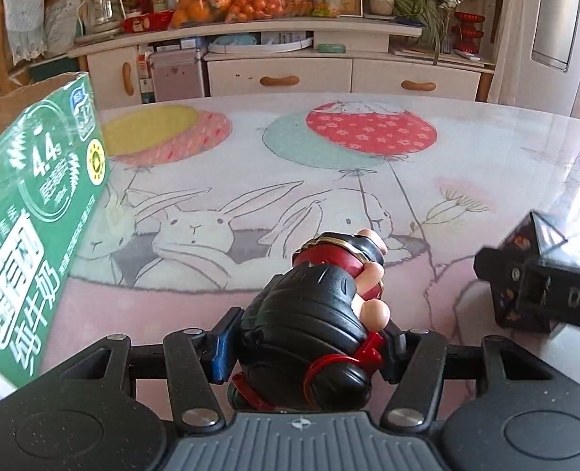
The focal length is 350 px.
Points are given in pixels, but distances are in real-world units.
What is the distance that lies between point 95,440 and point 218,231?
20.4cm

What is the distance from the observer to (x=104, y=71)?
111.7cm

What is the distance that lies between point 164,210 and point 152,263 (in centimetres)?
5.9

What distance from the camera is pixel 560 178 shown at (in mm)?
313

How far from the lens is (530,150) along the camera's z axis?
0.360 meters

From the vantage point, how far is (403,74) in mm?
1125

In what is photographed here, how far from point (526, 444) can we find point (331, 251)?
0.340 ft

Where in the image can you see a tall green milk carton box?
[18,234]

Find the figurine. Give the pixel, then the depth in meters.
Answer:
(310, 333), 0.107 meters

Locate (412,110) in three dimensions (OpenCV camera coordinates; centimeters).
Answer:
(16.0, -16.6, 42.8)

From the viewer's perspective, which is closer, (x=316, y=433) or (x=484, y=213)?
(x=316, y=433)

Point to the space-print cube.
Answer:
(523, 236)

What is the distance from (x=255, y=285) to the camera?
0.694ft

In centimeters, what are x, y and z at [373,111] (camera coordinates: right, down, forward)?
(10.4, -15.7, 42.0)

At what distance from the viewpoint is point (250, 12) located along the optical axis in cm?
100.7

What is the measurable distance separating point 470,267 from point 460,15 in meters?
1.353

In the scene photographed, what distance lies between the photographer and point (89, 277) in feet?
0.722

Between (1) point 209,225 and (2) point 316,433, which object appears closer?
(2) point 316,433

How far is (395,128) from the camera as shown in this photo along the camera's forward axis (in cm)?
38.2
